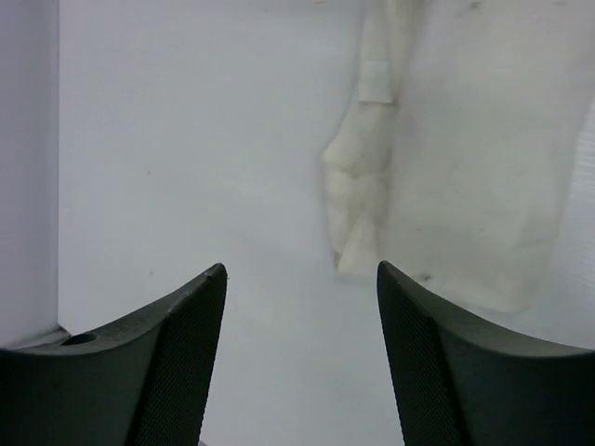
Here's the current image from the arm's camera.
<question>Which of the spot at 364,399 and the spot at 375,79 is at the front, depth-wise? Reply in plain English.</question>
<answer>The spot at 375,79 is nearer.</answer>
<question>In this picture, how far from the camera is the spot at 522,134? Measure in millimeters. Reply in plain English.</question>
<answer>About 239 millimetres from the camera.</answer>
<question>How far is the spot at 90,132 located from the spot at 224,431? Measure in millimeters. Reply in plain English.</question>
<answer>Straight line: 425 millimetres.</answer>
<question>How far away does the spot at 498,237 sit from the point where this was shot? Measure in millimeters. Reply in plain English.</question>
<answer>It's 257 millimetres away.</answer>
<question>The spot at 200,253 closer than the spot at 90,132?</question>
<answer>Yes.</answer>
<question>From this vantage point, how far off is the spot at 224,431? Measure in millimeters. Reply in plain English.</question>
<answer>446 millimetres or so.</answer>
